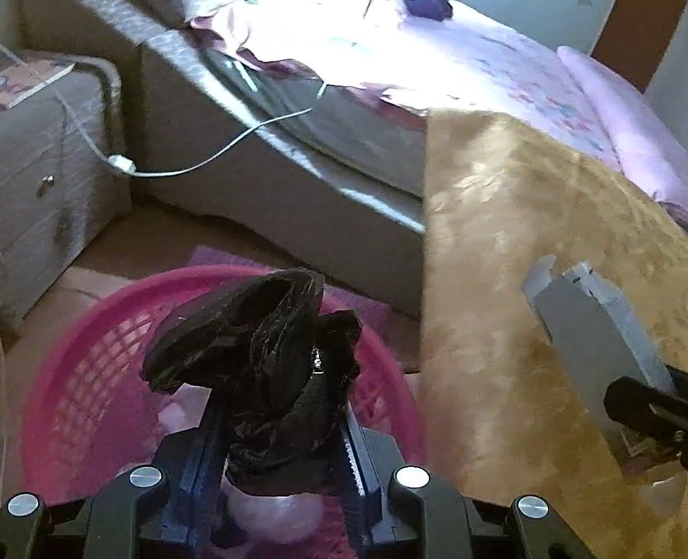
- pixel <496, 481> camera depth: 14 centimeters
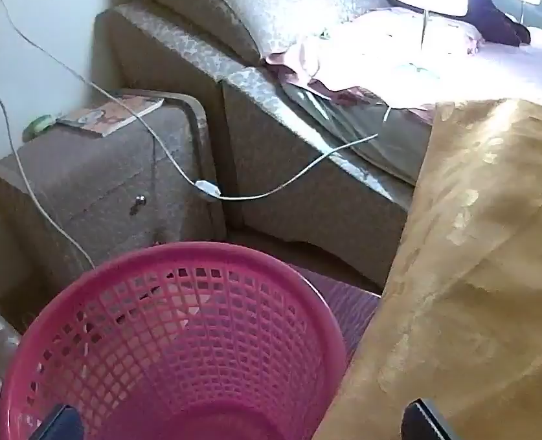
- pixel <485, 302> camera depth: 15 centimeters
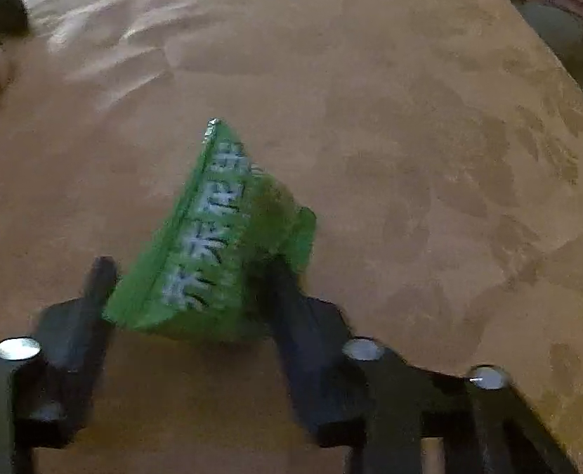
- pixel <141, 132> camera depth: 16 centimeters
